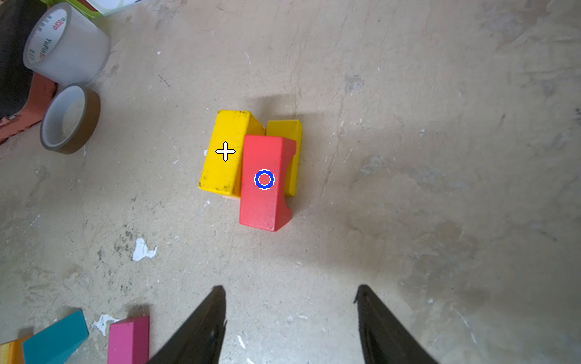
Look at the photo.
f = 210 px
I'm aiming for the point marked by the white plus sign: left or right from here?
left

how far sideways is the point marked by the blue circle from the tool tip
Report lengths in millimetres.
left 16 mm

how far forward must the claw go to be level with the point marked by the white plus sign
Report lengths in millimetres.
~76 mm

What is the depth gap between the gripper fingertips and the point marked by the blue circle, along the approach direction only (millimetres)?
~61 mm

